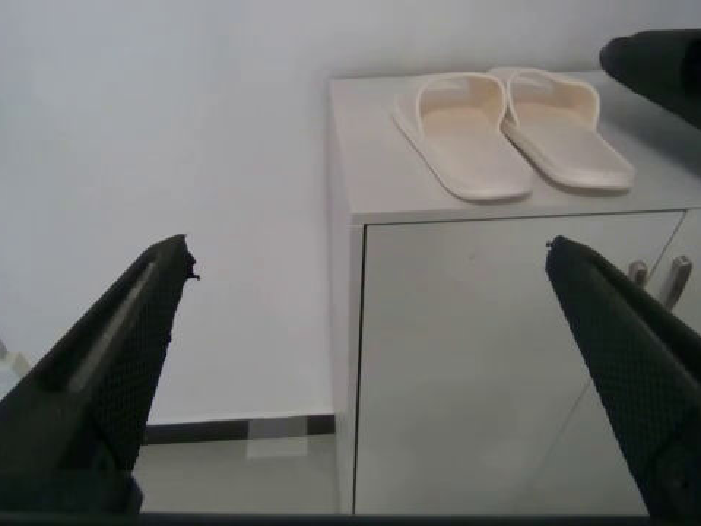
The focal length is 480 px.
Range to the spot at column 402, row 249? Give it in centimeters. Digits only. 38.7
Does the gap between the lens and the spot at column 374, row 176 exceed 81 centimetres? No.
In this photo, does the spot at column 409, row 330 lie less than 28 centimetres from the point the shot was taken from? No.
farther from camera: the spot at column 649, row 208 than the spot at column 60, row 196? No.
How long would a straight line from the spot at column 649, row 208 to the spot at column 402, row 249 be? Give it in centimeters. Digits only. 21.0
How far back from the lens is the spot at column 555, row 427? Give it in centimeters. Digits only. 61.8
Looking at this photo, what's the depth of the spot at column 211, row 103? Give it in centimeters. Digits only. 60.9
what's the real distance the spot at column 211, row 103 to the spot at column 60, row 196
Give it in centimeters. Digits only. 26.2
